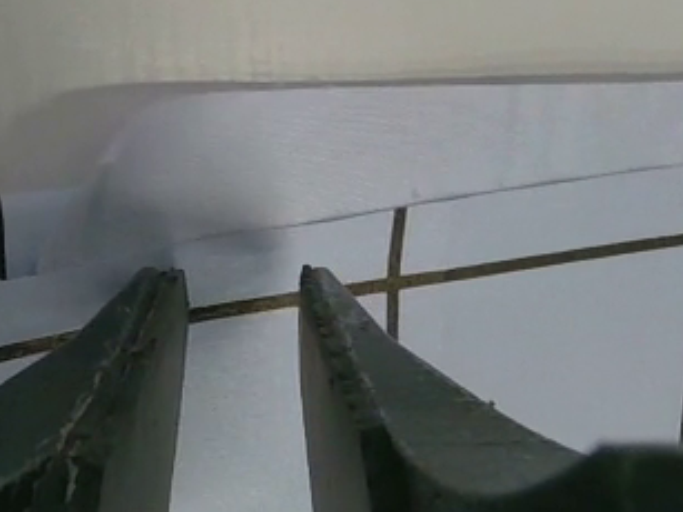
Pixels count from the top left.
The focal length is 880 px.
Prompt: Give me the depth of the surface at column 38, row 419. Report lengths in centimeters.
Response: 8.1

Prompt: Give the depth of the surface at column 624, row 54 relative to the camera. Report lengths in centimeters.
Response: 18.9

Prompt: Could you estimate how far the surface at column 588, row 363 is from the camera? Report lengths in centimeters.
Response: 20.6

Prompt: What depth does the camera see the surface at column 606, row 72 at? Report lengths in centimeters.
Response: 18.8

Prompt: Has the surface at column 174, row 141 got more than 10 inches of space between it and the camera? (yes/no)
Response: no

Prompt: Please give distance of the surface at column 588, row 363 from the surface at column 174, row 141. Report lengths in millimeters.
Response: 111

